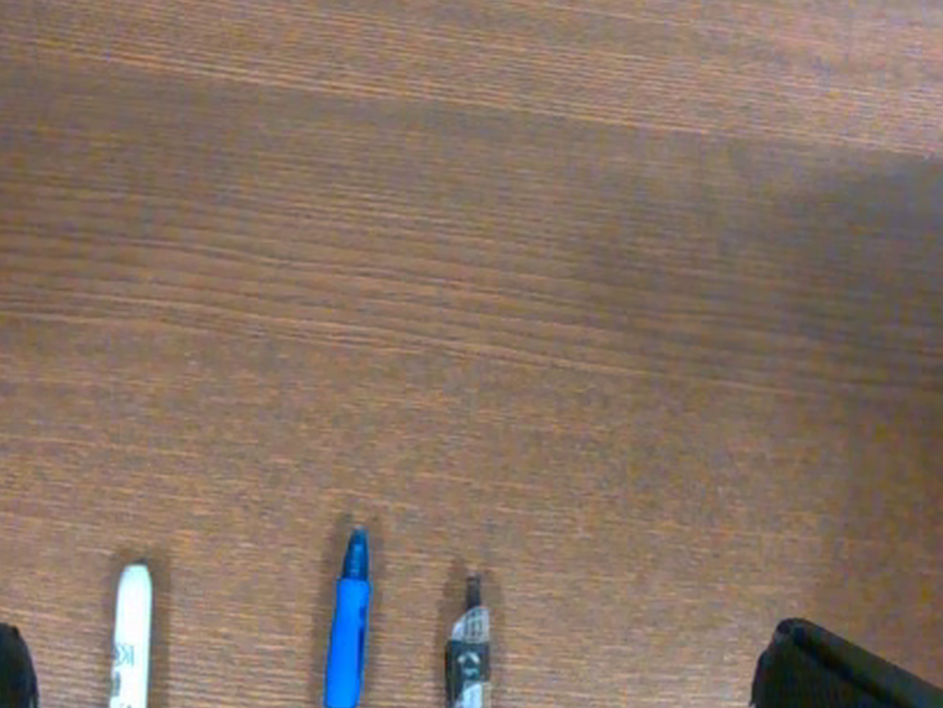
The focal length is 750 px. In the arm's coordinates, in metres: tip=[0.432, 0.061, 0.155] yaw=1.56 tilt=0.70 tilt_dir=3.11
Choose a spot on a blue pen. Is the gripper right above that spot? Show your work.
Blue pen: at (351, 591)
Where the gripper would land: (393, 617)
Error right in the picture ≈ -0.014 m
Error up in the picture ≈ 0.009 m
Picture right, in the arm's axes = (cos(yaw), sin(yaw)) = (cos(1.56), sin(1.56)) = (0.011, 1.000)
Picture up, in the arm's axes = (-sin(yaw), cos(yaw)) = (-1.000, 0.011)
Move = error right × picture right + error up × picture up = -0.014 × (0.011, 1.000) + 0.009 × (-1.000, 0.011) = (-0.009, -0.014) m
Goal = tip + move = (0.432, 0.061) + (-0.009, -0.014) = (0.423, 0.047) m
Length of the move = √((-0.009)² + (-0.014)²) = 0.017 m
Lined up (within 0.02 m)? 0.017 < 0.02, so yes
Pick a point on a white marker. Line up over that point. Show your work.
White marker: at (137, 593)
Where the gripper would land: (393, 617)
Error right in the picture ≈ -0.084 m
Error up in the picture ≈ 0.007 m
Picture right, in the arm's axes = (cos(yaw), sin(yaw)) = (cos(1.56), sin(1.56)) = (0.011, 1.000)
Picture up, in the arm's axes = (-sin(yaw), cos(yaw)) = (-1.000, 0.011)
Move = error right × picture right + error up × picture up = -0.084 × (0.011, 1.000) + 0.007 × (-1.000, 0.011) = (-0.008, -0.084) m
Goal = tip + move = (0.432, 0.061) + (-0.008, -0.084) = (0.424, -0.023) m
Length of the move = √((-0.008)² + (-0.084)²) = 0.084 m
Lined up to begin with (within 0.02 m)? 0.084 ≥ 0.02, so no
